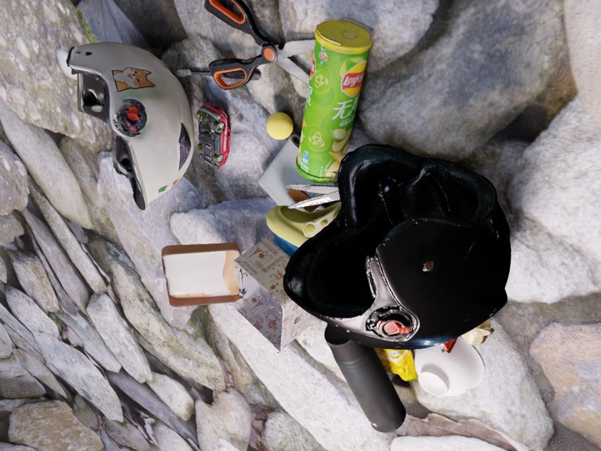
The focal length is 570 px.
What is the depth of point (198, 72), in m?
0.90
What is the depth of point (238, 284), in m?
0.95
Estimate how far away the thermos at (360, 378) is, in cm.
96.1
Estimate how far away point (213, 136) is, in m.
0.94
